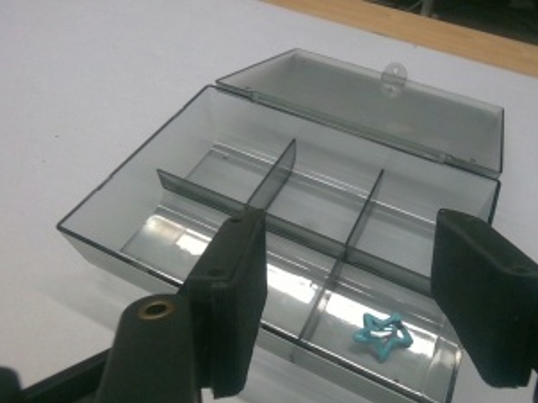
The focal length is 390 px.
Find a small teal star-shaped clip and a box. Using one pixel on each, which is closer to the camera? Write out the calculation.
Small teal star-shaped clip: pixel (380, 334), depth: about 19.3 cm
Box: pixel (321, 141), depth: about 24.0 cm
Comparison: 19.3 < 24.0
Closer to the camera: small teal star-shaped clip
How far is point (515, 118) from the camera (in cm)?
30.3
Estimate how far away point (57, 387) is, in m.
0.056
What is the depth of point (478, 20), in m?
1.633
